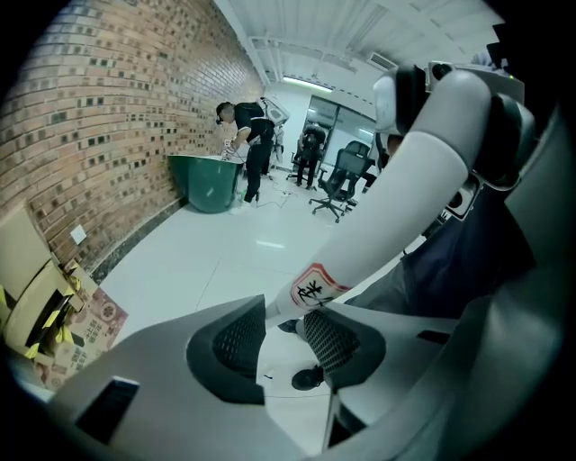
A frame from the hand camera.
Operator: What is the depth value of the spot at pixel <202, 307>?
(A) 1.3 feet
(B) 6.9 feet
(C) 2.2 feet
(D) 3.9 feet
Robot: (C)
Operator: Which object, the spot at pixel <273, 171> or the spot at pixel <301, 224>, has more distance to the camera?
(A) the spot at pixel <273, 171>
(B) the spot at pixel <301, 224>
Robot: (A)
Operator: distance camera the spot at pixel <316, 195>
(A) 2.6 feet
(B) 4.9 feet
(C) 9.3 feet
(D) 1.4 feet
Robot: (C)
Operator: what is distance of the spot at pixel <223, 126> to the camera
(A) 2.9 feet
(B) 6.2 feet
Robot: (B)
